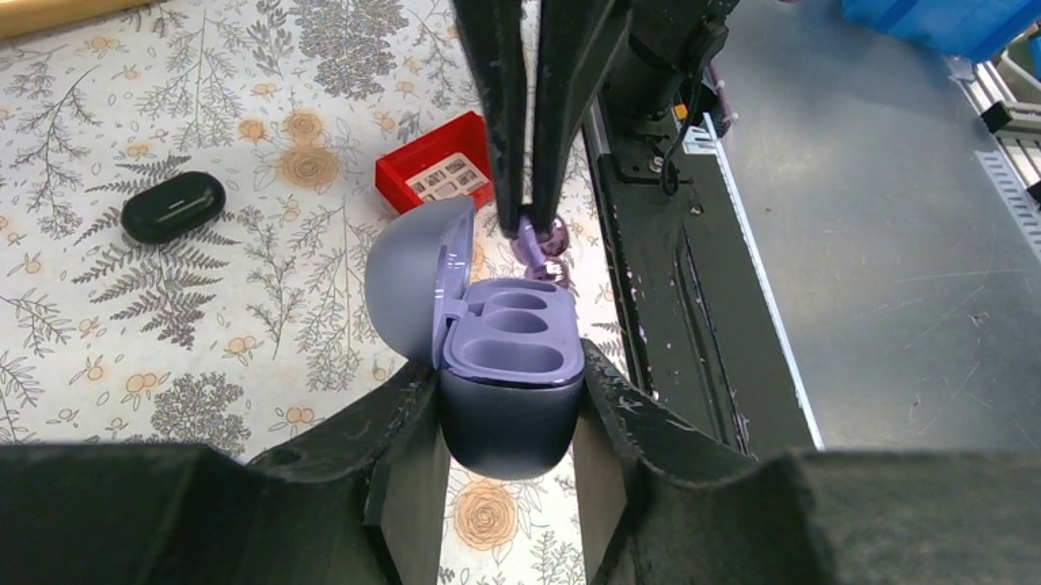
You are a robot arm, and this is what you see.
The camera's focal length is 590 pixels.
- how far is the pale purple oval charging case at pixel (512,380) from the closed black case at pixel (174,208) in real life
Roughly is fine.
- 15 inches or so.
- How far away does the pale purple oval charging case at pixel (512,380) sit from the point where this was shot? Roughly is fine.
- 4 inches, roughly.
